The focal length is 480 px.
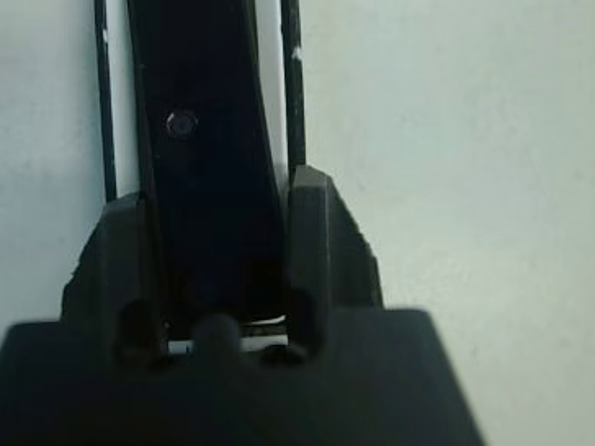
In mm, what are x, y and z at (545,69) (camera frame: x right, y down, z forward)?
(73, -46, 155)

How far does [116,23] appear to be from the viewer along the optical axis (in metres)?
0.109

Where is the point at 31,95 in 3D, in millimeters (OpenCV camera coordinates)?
(-75, -36, 128)

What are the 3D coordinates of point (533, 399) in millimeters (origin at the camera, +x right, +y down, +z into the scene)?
(70, 53, 158)

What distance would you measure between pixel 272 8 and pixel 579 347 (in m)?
0.134

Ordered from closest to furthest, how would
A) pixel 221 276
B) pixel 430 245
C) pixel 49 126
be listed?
pixel 221 276, pixel 49 126, pixel 430 245

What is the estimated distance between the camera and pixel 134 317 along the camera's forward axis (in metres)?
0.074

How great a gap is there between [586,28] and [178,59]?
0.124 m

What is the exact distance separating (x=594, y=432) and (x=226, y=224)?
0.134 m

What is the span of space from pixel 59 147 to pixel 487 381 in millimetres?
144

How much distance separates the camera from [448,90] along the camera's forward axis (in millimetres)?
150

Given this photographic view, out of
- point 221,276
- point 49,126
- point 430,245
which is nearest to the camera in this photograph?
point 221,276

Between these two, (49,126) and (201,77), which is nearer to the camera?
(201,77)

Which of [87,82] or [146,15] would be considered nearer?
[146,15]

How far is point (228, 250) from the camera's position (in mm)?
108

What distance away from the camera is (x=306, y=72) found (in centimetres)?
14.3

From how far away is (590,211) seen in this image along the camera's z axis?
159 millimetres

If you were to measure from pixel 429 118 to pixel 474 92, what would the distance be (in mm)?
16

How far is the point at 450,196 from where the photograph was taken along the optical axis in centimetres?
15.1

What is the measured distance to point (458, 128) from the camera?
15.1 cm

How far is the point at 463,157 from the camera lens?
151 mm

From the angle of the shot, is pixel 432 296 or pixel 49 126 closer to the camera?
pixel 49 126

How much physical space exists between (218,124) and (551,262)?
11.0 cm
